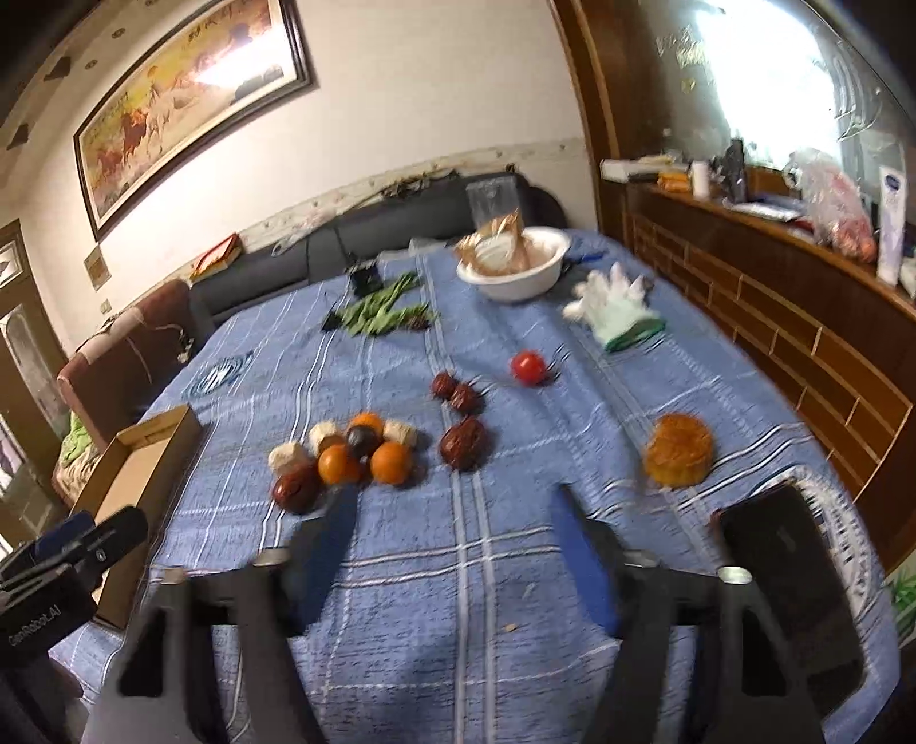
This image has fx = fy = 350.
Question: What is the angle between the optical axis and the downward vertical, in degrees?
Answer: 57 deg

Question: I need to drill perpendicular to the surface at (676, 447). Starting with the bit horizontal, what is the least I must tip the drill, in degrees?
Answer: 77 deg

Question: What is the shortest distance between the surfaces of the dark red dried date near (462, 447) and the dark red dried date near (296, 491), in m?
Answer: 0.097 m

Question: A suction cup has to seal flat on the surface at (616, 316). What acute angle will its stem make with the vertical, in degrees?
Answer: 24 deg

